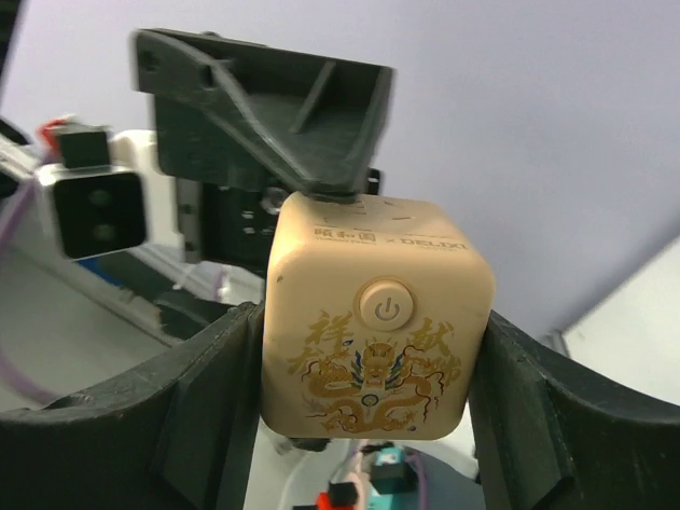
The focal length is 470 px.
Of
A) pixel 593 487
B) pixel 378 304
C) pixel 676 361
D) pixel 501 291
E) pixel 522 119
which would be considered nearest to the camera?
pixel 593 487

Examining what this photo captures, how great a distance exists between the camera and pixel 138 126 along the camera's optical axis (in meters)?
0.72

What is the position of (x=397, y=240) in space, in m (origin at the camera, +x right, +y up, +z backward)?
(0.015, 0.004, -0.117)

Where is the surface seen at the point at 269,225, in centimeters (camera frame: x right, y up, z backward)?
(-3.4, 1.4, -23.5)

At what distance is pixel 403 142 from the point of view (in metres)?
0.65

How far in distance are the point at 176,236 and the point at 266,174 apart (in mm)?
76

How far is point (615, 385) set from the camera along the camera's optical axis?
7.9 cm

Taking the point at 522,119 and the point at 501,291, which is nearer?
the point at 522,119

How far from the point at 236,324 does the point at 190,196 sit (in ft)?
0.41

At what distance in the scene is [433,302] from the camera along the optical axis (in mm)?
114

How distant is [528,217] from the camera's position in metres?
0.66

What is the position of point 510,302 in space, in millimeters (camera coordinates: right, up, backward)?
(271, -75, -724)

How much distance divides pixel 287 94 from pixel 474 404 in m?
0.13

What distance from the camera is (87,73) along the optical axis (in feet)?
2.31

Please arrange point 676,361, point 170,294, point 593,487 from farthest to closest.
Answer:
point 676,361 → point 170,294 → point 593,487

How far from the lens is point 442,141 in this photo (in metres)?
0.64

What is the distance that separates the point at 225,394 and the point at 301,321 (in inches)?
0.93

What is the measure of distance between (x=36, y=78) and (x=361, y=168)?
0.79 m

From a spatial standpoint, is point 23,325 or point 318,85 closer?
point 318,85

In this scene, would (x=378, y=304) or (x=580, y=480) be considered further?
(x=378, y=304)

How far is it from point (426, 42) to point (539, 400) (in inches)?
23.36

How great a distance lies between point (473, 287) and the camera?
114 mm

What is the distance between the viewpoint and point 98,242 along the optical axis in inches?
9.27
